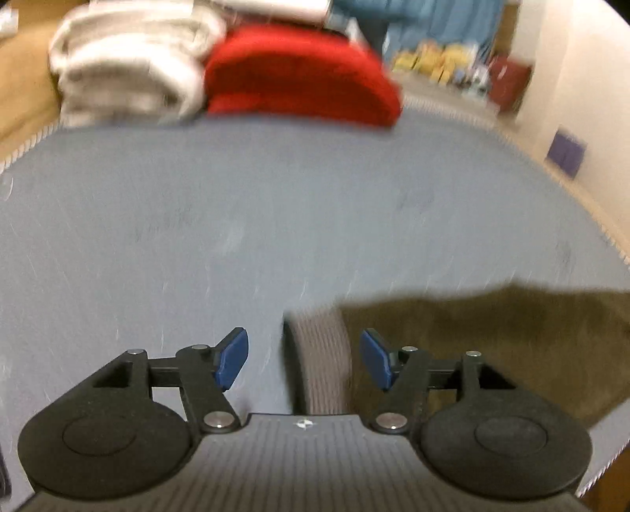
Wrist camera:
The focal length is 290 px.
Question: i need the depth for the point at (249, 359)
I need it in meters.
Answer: 0.271 meters

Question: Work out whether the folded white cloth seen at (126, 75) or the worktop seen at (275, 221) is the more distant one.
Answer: The folded white cloth

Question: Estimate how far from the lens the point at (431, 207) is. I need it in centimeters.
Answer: 52.9 centimeters

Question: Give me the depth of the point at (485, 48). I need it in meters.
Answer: 1.355 meters

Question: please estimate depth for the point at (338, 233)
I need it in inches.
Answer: 16.9 inches

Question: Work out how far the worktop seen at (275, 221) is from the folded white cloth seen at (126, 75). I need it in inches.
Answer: 26.2 inches

